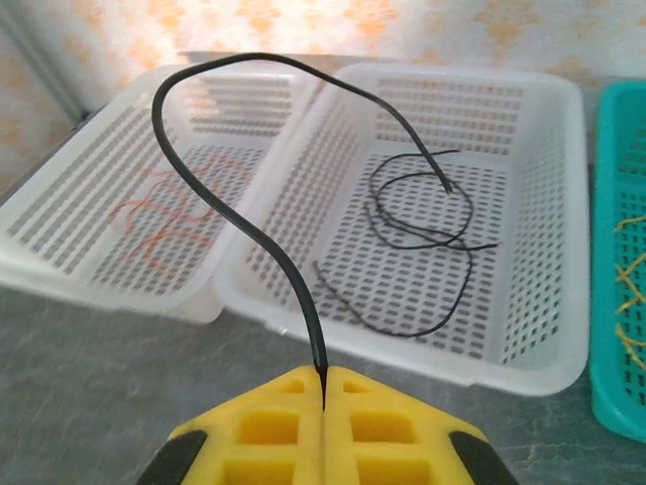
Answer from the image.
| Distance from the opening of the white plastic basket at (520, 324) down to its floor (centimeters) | 10 centimeters |
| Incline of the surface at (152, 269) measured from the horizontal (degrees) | 2° |
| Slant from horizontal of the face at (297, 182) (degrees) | 73° |
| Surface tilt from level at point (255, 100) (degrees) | 77° |
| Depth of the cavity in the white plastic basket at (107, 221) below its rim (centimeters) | 10 centimeters |
